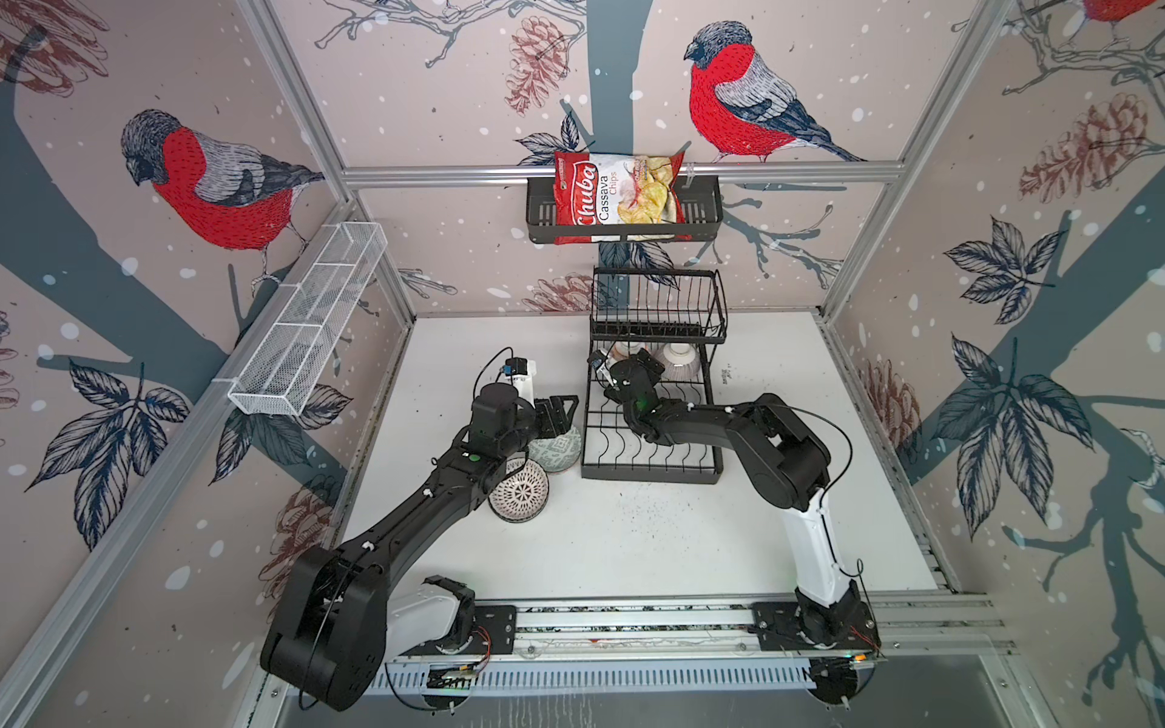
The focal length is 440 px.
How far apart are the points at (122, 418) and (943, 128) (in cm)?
138.8
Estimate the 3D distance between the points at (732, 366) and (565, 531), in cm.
57.3
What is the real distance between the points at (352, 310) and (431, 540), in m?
0.49
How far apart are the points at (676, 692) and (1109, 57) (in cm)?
107.0
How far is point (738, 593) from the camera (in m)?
0.80
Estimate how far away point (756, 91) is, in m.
0.85
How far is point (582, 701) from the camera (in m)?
0.69
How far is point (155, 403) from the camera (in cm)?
57.3
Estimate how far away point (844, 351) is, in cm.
120.0
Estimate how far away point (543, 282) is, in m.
1.20
